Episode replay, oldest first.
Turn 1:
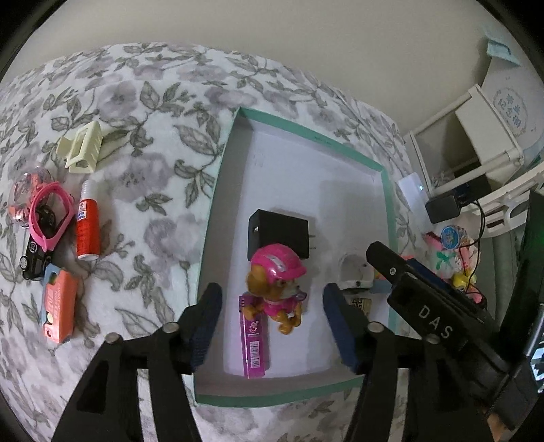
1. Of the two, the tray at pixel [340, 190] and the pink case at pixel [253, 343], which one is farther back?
the tray
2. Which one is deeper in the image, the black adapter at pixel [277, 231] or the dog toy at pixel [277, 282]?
the black adapter
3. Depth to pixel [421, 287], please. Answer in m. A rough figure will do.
approx. 0.08 m
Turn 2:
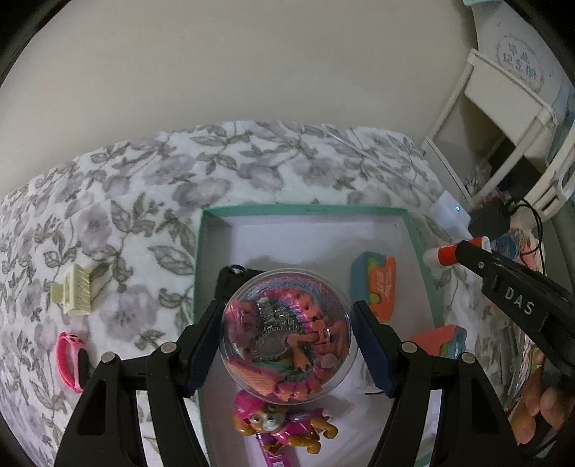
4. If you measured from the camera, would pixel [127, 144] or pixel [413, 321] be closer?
pixel [413, 321]
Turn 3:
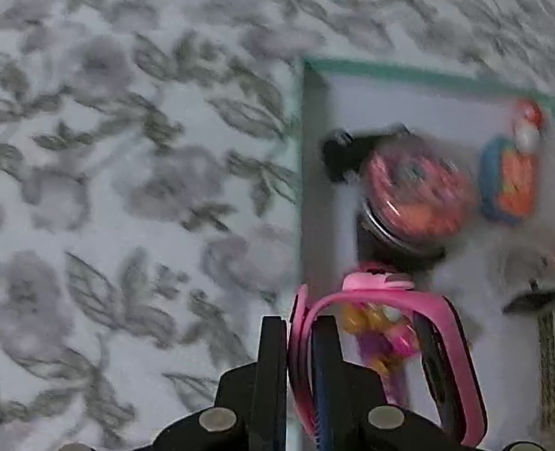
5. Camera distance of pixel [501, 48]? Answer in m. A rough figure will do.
approx. 0.40 m
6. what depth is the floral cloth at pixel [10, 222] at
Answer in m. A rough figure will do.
approx. 0.28 m
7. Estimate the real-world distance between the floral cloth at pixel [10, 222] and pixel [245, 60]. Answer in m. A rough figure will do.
approx. 0.22 m
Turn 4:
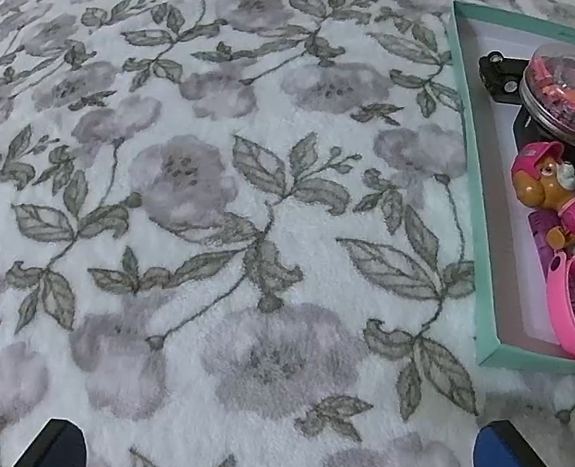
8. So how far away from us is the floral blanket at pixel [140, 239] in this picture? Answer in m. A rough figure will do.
approx. 0.26 m
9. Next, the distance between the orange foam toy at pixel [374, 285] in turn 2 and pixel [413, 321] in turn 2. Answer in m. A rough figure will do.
approx. 0.07 m
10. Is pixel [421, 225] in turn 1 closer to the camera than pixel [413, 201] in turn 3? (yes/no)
no
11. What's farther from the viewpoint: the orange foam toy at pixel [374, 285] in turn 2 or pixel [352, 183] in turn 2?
pixel [352, 183] in turn 2
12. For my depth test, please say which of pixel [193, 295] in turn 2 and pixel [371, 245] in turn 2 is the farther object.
pixel [371, 245] in turn 2
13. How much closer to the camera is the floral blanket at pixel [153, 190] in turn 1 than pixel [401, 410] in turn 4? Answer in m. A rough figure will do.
0.03 m
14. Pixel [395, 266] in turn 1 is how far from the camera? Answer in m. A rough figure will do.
approx. 0.12 m
